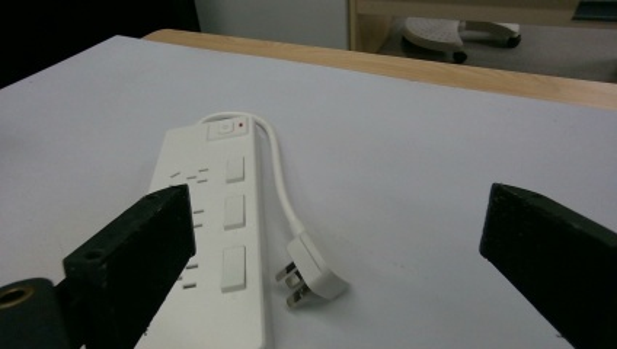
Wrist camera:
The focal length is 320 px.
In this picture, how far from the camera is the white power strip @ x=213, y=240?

0.204 meters.

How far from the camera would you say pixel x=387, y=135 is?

0.303 meters.

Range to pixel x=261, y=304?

0.171 meters.

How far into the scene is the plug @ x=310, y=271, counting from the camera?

0.174 meters.

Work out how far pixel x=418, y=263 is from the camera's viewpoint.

0.205 meters.

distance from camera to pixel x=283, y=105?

0.362 meters.

